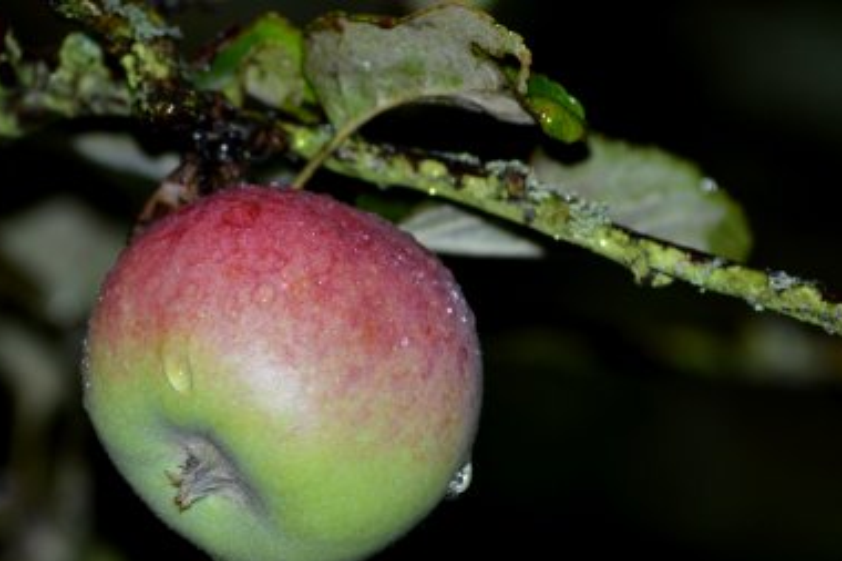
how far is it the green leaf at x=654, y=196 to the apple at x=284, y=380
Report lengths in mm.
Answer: 98
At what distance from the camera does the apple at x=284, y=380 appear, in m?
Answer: 0.382
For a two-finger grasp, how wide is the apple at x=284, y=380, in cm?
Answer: 6.5
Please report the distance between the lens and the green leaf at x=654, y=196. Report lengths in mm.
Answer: 448
